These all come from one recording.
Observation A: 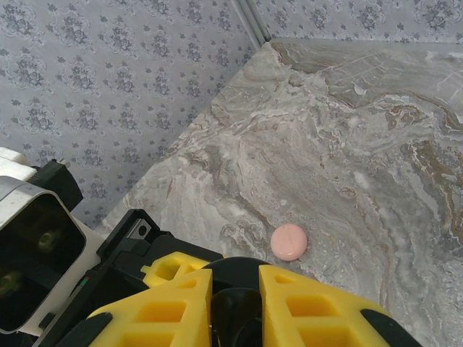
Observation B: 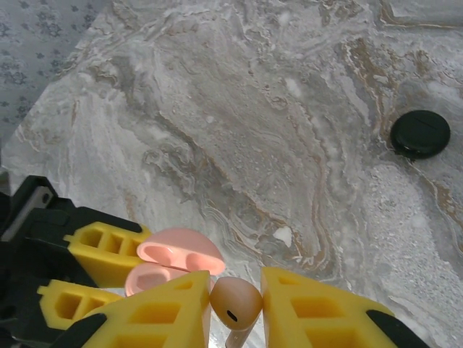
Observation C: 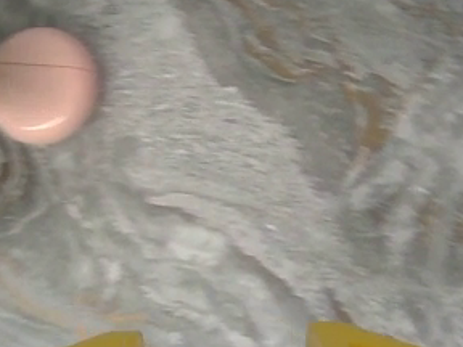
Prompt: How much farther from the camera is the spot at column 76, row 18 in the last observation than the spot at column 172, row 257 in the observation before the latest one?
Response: 123 mm.

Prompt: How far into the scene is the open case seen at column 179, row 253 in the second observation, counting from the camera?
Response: ~150 mm.

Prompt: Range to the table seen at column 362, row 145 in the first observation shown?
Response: ~417 mm.

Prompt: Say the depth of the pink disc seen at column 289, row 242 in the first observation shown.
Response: ~366 mm.

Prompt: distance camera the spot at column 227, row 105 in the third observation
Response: ~259 mm.

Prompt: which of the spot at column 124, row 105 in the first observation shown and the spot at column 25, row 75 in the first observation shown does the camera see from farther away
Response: The spot at column 124, row 105 in the first observation shown.

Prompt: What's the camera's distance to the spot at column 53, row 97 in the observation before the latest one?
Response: ~516 mm.

